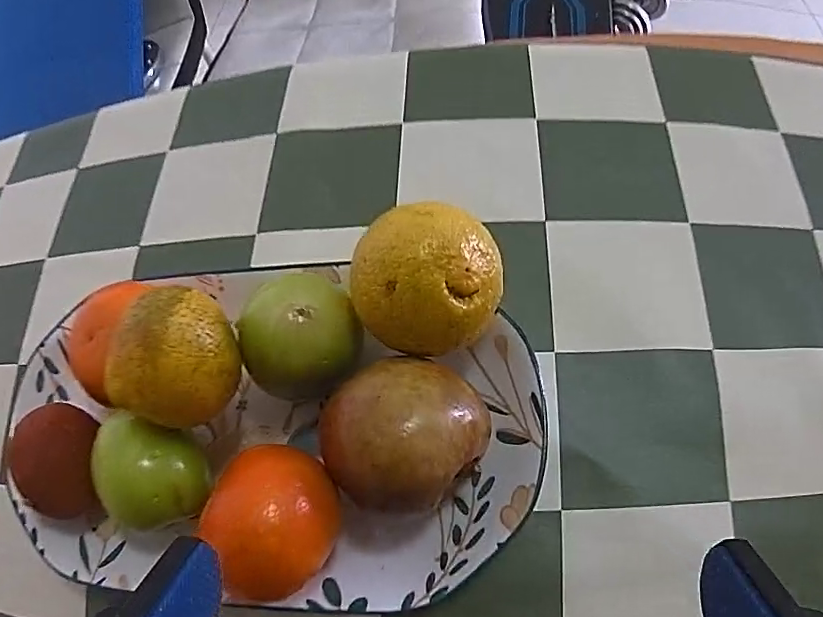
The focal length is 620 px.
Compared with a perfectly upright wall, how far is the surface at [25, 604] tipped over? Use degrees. 90
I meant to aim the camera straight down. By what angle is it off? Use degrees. 27
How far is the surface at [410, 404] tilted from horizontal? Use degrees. 14
